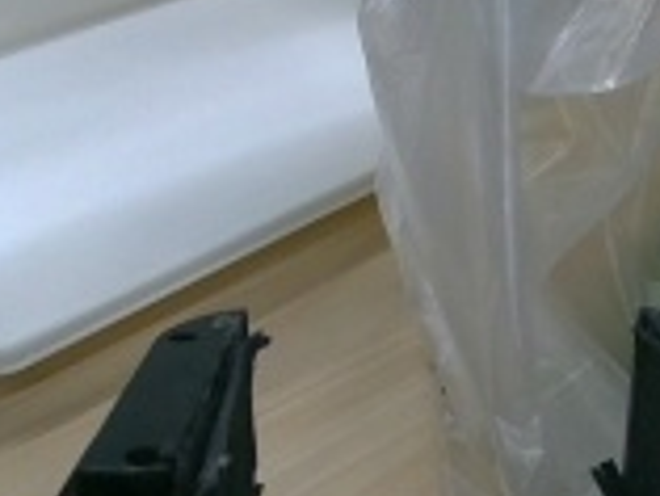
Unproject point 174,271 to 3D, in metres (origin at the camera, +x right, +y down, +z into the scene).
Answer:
(-0.044, 0.007, 0.260)

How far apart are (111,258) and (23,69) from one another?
0.136m

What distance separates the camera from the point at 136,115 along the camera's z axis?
1.208 ft

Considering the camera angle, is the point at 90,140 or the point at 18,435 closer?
the point at 18,435

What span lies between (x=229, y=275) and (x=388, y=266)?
5.2 centimetres

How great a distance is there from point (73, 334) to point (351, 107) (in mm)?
167

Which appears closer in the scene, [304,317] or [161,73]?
[304,317]

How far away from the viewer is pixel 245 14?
1.421 ft

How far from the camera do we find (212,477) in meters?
0.080

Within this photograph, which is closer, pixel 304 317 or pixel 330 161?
pixel 304 317

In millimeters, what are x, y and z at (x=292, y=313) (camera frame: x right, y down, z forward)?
(-11, 20, 282)

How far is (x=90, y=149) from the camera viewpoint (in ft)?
1.147

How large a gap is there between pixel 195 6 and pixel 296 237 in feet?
0.585

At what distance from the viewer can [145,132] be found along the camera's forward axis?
1.174ft

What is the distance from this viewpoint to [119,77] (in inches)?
15.41

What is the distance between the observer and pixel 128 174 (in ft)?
1.106

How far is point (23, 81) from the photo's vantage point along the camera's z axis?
0.388 m

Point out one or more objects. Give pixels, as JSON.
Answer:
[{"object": "plastic bag", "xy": [531, 128]}]
